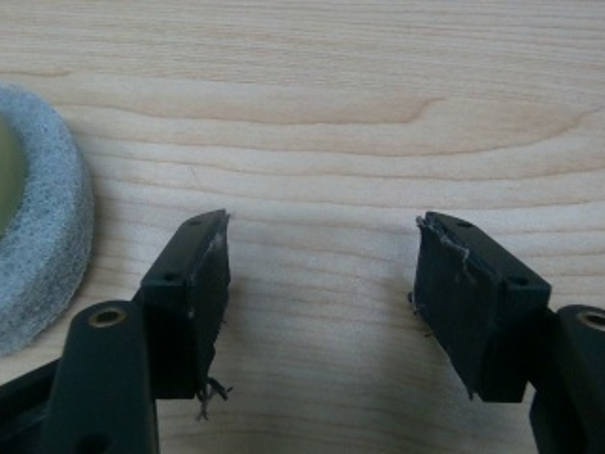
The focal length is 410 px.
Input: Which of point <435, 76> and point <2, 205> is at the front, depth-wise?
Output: point <2, 205>
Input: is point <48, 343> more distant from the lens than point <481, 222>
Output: no
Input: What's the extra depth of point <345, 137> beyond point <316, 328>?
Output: roughly 3.3 centimeters
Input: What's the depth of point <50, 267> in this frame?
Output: roughly 9.6 centimeters
